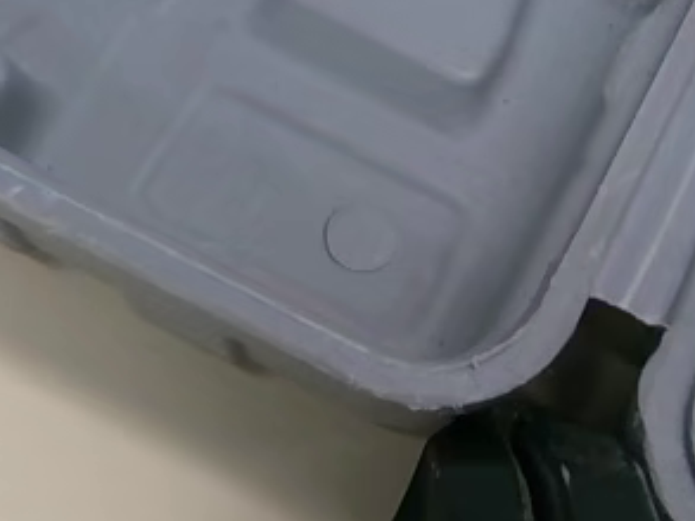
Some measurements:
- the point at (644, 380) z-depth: 79 millimeters
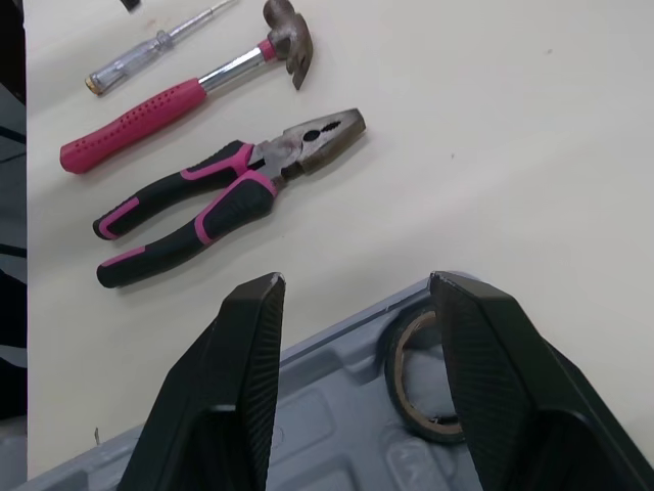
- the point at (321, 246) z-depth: 186 millimeters
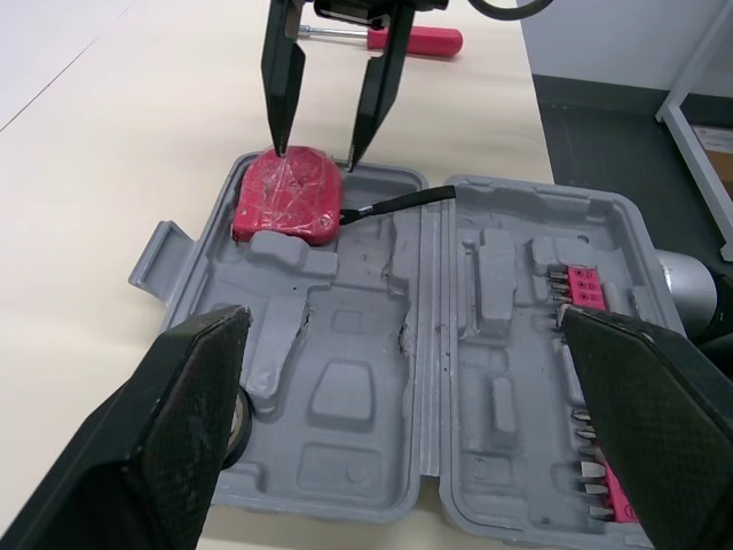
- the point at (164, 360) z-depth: 68 millimeters
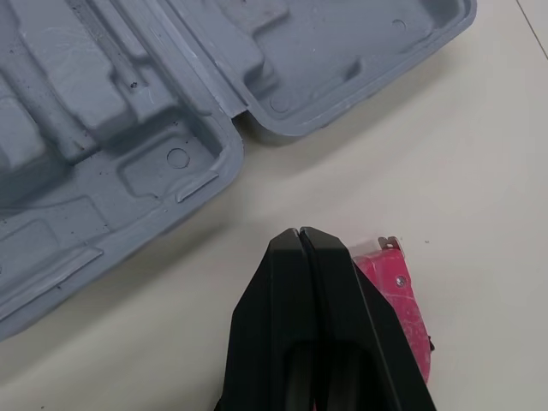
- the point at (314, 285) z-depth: 69 millimeters
